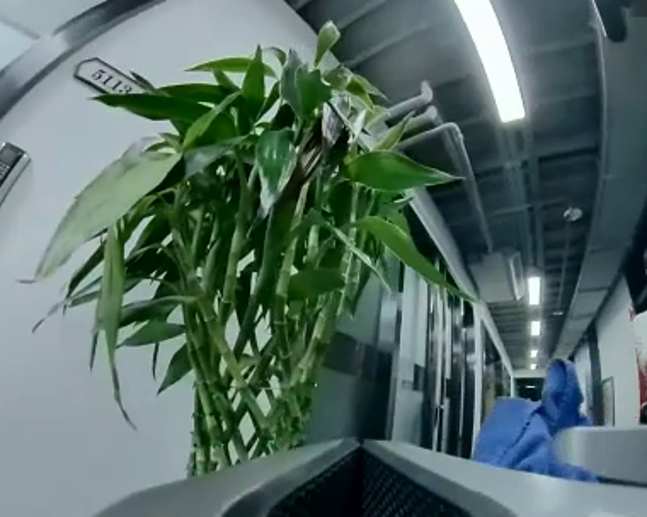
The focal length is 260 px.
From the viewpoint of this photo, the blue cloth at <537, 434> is 0.079 metres away.
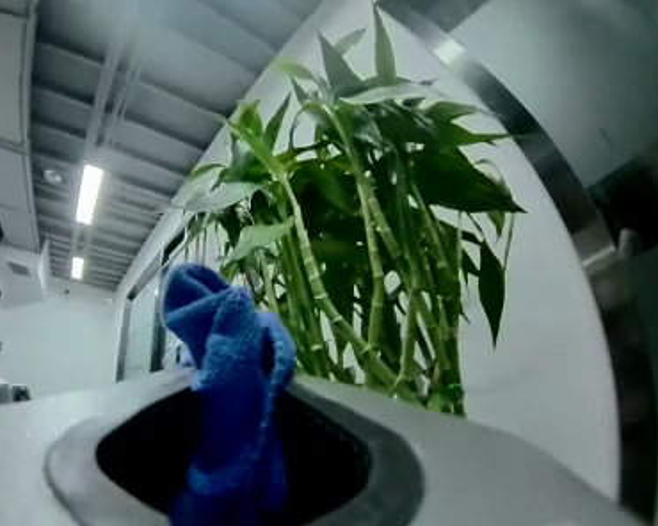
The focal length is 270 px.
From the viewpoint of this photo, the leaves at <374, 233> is 0.358 metres away.
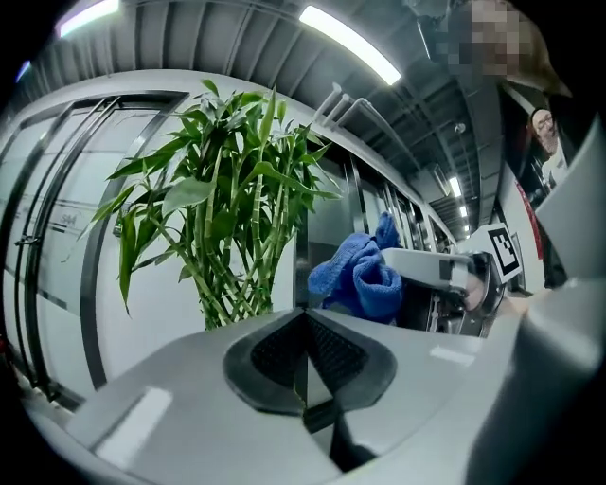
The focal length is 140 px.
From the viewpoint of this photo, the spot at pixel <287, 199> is 0.390 metres away.
